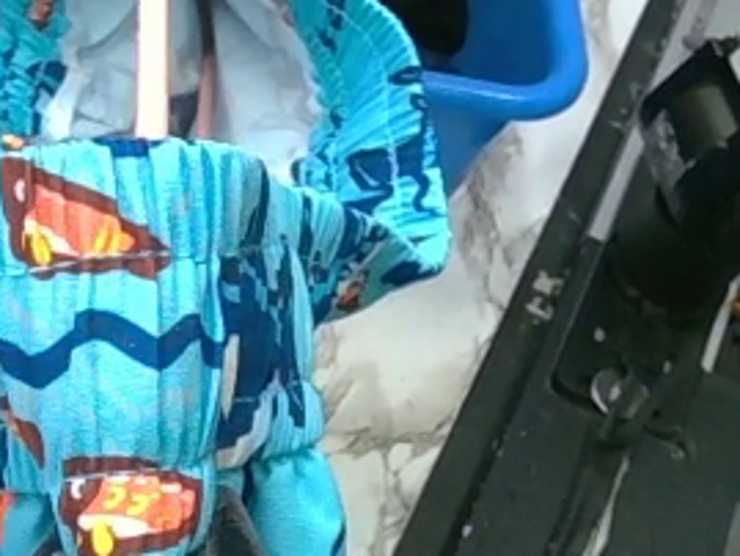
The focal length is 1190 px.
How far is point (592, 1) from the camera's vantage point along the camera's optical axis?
0.826 meters

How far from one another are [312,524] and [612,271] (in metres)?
0.545

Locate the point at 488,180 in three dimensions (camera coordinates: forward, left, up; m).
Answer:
(0.712, -0.066, 0.055)

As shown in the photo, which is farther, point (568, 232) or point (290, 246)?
point (568, 232)

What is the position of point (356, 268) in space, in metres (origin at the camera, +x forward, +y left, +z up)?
(0.162, 0.002, 0.001)

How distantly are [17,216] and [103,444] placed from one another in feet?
0.074

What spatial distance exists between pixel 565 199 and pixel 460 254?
0.083 meters

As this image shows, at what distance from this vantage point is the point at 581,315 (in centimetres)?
66.3

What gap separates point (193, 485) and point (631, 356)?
1.852 feet

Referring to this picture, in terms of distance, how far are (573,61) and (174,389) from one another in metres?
0.509

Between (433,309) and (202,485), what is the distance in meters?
0.537

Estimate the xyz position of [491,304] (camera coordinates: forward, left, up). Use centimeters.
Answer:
(66.1, -6.3, -1.5)

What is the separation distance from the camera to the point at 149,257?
4.27 inches

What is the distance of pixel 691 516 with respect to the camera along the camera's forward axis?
61.1 centimetres

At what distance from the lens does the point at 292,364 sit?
146mm

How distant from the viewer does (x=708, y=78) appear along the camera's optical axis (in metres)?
0.584

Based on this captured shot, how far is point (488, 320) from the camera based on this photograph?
654 millimetres

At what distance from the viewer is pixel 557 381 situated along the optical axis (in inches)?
25.04

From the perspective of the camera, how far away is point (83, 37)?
0.571 ft
